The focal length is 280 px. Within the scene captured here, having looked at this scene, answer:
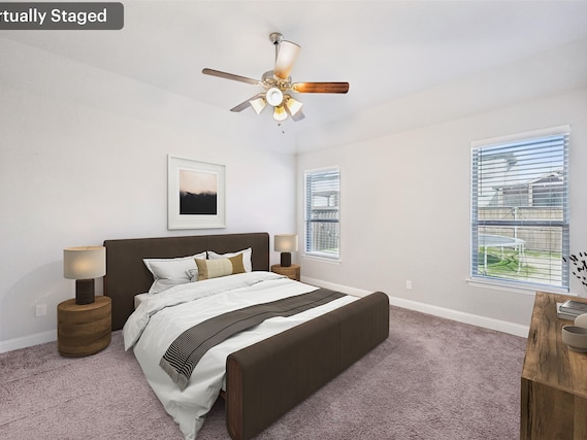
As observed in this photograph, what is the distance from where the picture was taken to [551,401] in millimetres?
1012

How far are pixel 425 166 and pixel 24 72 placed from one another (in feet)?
14.9

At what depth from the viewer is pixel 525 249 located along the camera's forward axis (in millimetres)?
3147

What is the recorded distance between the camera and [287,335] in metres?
1.92

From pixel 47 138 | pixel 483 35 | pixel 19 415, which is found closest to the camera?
pixel 19 415

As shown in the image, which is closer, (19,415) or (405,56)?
(19,415)

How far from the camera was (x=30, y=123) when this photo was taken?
2.76 m

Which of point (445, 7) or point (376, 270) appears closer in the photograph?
point (445, 7)

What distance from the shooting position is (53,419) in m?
1.80

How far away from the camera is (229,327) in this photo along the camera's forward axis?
2.10m

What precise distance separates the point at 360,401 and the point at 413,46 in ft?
9.90

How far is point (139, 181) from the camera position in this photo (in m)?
3.49

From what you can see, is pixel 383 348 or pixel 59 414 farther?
pixel 383 348

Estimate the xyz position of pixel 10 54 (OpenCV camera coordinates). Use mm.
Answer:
(-2562, -1506, 2519)

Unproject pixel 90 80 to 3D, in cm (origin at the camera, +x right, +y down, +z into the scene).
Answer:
(-215, -148, 295)

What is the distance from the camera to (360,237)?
4530mm

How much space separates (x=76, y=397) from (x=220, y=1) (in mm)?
3096

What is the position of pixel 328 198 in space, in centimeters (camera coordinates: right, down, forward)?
(64, -39, 508)

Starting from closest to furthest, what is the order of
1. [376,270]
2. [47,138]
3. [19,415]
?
[19,415] → [47,138] → [376,270]

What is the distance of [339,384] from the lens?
2197 mm

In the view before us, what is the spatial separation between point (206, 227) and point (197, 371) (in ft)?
8.36

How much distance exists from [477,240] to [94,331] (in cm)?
428

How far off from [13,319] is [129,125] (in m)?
2.34
